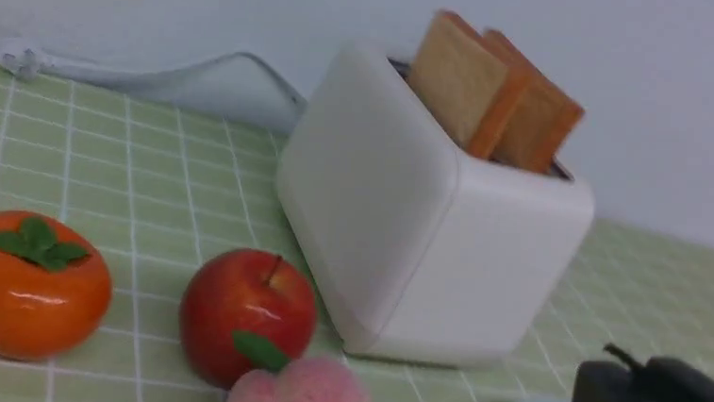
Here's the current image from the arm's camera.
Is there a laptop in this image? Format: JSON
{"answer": false}
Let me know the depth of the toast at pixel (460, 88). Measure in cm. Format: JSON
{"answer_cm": 56.3}
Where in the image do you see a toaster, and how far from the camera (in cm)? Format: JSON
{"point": [406, 232], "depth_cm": 52.0}
